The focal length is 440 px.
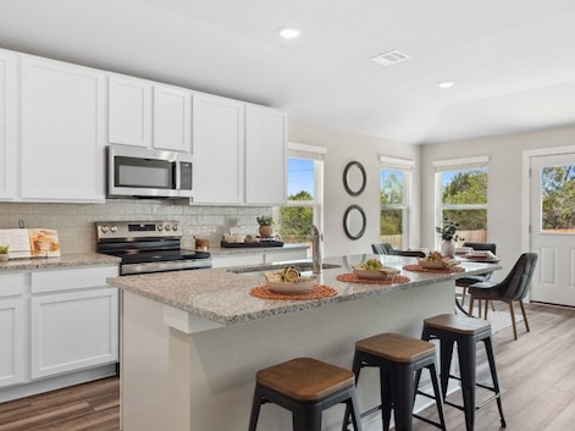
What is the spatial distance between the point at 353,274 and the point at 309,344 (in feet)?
1.44

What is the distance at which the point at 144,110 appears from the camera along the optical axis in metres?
3.73

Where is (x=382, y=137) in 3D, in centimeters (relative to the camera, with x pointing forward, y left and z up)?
(629, -137, 112)

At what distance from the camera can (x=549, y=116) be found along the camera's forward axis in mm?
5358

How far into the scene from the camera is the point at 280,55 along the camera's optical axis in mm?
3907

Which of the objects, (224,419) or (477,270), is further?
(477,270)

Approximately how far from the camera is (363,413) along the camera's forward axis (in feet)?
7.89

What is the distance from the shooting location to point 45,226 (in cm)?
355

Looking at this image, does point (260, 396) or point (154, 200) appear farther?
point (154, 200)

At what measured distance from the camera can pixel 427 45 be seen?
3.54m

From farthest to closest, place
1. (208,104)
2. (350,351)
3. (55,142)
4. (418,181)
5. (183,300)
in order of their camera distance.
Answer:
(418,181)
(208,104)
(55,142)
(350,351)
(183,300)

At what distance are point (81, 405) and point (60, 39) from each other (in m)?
2.54

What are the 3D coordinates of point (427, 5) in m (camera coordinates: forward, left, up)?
(2.84, -0.91, 1.36)

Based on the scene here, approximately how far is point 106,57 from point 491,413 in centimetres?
374

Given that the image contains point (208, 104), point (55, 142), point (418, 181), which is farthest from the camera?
point (418, 181)

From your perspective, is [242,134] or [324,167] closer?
[242,134]

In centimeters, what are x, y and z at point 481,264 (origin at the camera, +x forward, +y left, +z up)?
(298, -132, -33)

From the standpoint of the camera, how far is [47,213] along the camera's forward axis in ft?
11.7

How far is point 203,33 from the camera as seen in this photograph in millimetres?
3411

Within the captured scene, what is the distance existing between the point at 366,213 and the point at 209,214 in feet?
8.01

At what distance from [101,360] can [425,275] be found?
241cm

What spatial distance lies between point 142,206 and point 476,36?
124 inches

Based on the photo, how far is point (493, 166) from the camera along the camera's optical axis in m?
6.29
